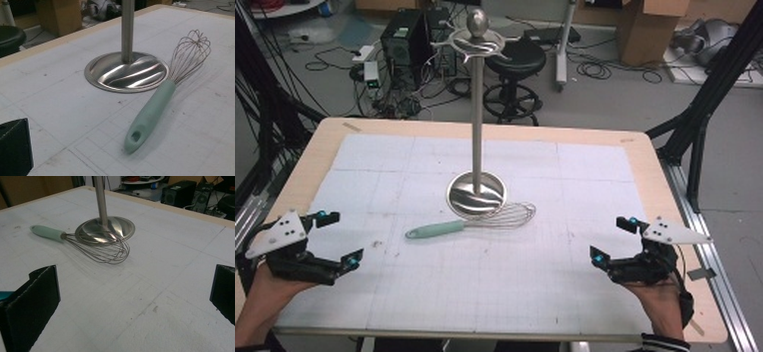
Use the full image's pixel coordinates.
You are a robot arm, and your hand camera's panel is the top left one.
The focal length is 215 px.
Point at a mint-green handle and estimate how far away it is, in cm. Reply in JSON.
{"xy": [150, 116], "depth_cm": 25.5}
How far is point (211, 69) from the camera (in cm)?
37.6
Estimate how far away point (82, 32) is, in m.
0.54
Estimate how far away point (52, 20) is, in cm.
204.2
